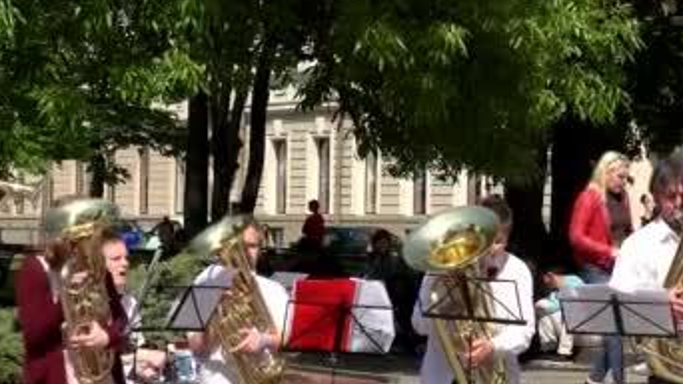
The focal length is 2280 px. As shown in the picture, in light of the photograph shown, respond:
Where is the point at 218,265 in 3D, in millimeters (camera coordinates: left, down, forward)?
(537, 319, 9972)

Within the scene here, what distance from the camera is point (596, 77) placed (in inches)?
832

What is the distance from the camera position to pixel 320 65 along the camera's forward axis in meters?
20.3

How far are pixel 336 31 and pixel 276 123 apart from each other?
4910 cm

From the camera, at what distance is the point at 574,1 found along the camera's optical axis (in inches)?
815

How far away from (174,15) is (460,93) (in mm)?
2822

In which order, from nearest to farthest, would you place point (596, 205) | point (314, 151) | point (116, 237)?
point (116, 237)
point (596, 205)
point (314, 151)

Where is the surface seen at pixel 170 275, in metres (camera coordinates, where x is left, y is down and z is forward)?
(1.15, 0.56, 15.36)

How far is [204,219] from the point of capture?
75.3ft

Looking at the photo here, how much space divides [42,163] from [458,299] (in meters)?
9.89

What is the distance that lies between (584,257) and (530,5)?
394cm

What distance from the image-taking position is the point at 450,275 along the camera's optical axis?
31.4 ft

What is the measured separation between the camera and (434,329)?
985cm

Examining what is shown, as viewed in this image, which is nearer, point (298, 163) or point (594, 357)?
point (594, 357)

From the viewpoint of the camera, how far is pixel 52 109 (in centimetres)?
1819

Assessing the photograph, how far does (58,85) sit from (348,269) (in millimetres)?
12941

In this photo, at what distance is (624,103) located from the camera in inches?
878

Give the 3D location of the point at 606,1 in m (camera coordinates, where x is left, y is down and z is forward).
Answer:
(-2.57, -1.85, 22.12)

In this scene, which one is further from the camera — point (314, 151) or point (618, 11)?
point (314, 151)

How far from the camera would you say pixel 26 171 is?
61.8 feet

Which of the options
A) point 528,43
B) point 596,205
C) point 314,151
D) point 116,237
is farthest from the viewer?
point 314,151

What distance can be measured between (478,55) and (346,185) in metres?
44.9

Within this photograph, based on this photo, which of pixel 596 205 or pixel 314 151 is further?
pixel 314 151
